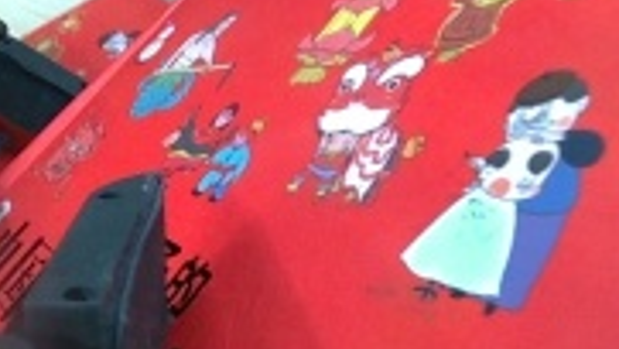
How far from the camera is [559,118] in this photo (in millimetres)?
85

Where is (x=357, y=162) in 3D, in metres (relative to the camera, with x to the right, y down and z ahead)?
(0.006, -0.002, 0.102)

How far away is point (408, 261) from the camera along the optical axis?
8.3 cm

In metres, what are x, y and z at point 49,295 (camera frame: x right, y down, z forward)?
(-0.026, 0.012, 0.072)

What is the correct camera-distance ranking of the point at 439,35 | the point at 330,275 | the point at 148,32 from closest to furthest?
the point at 330,275 → the point at 439,35 → the point at 148,32

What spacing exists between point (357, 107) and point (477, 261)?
42 millimetres

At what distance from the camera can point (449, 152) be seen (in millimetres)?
92

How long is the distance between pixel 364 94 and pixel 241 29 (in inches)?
2.89

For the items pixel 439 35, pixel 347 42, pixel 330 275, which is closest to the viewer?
pixel 330 275

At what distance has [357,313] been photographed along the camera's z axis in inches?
3.25

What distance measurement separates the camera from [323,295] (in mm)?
87

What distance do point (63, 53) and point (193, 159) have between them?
0.147 m

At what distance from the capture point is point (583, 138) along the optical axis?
0.266 feet

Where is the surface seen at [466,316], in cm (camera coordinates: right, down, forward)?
(1.5, 1.4, 7.4)

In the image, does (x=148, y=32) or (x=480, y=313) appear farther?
(x=148, y=32)

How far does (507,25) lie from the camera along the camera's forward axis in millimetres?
103

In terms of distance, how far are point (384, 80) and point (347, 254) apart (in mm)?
34

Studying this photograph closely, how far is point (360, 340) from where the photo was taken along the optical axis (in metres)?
0.079

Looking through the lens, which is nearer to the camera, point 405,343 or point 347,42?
point 405,343

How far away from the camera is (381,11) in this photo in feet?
0.450

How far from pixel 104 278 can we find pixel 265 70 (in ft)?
0.289

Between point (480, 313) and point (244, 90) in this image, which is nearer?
point (480, 313)
